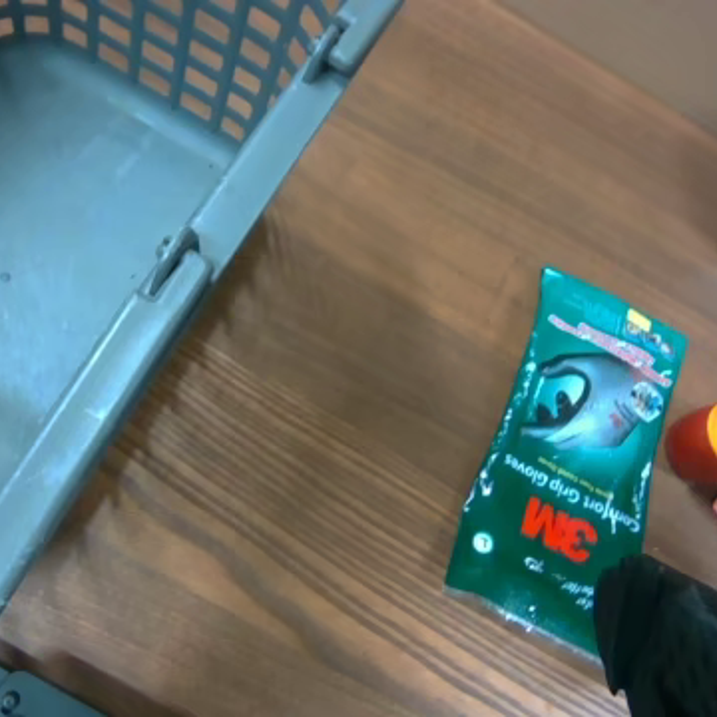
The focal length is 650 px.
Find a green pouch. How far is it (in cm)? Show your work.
Position in the image: (558, 500)
Edges: (496, 435), (647, 486)
Span in the image = sqrt((647 - 496)^2 + (486 - 435)^2) = 159 px
Actual span: about 12.5 cm
Depth = focal length * actual span / span in the image = 650 * 12.5 / 159 = 51.1 cm
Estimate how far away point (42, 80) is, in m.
0.476
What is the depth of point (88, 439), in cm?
15.1
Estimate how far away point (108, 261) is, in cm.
44.2
